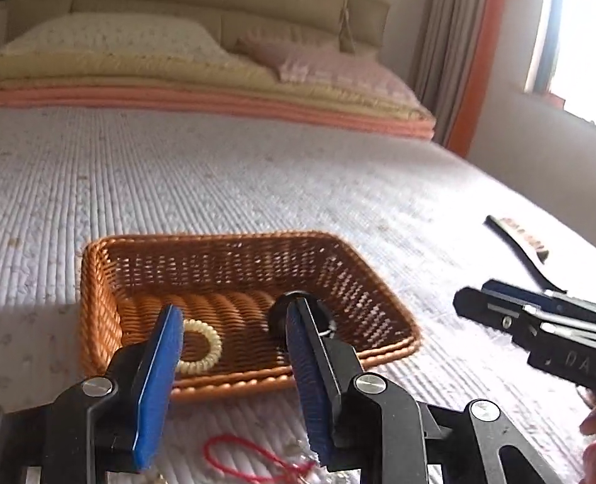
Input: How far does the camera sit from the brown wicker basket near (230, 261)? (in mm) Leave out the unit.
Output: 409
Input: Give a pixel on the black-handled brush, and its distance along the optical axis in mm.
Output: (520, 242), 774 mm
